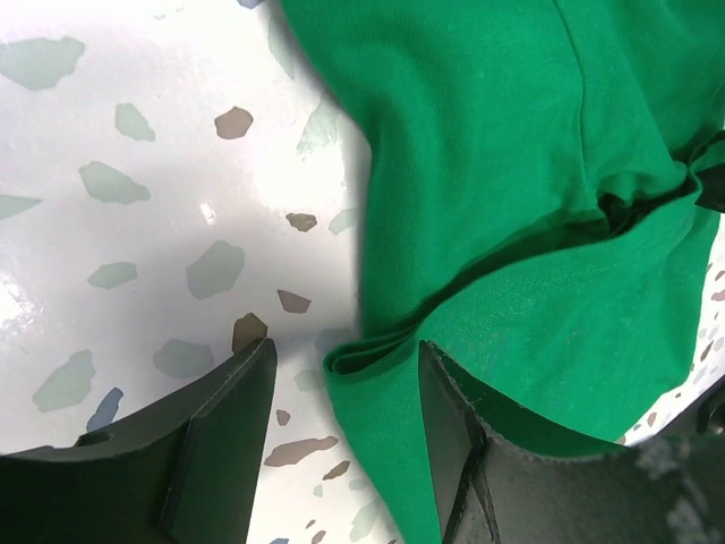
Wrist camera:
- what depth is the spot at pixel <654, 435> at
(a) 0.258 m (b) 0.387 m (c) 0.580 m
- (b) 0.387 m
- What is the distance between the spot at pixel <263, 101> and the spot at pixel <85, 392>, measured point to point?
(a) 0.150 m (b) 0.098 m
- (b) 0.098 m
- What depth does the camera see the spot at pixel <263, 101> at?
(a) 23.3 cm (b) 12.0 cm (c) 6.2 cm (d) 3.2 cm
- (b) 12.0 cm
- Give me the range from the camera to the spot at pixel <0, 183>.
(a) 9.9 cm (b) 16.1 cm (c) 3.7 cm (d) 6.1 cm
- (a) 9.9 cm
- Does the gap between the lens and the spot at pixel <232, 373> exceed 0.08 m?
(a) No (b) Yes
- (b) Yes
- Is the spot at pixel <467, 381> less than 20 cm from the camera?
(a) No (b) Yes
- (b) Yes
